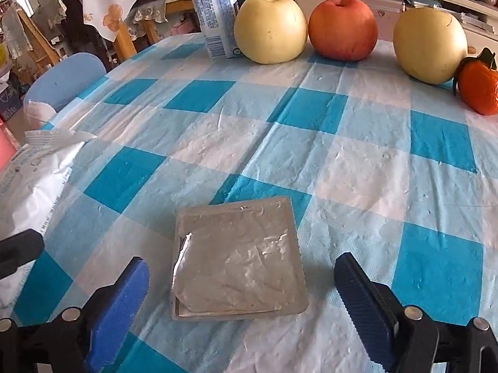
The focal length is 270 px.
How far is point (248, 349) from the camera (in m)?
0.103
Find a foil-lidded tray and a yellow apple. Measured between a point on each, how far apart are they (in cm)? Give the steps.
Foil-lidded tray: at (236, 257), depth ≈ 12.2 cm
Yellow apple: at (270, 24), depth ≈ 22.3 cm
Gap in the image plane ≈ 19.3 cm
Depth gap = 22.3 - 12.2 = 10.1 cm
Straight-line distance = √(gap in the image plane² + depth gap²) = √(19.3² + 10.1²) = 21.8 cm
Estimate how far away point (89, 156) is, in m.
0.223
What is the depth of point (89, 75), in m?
0.607
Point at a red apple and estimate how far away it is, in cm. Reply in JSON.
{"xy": [342, 26], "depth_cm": 21.3}
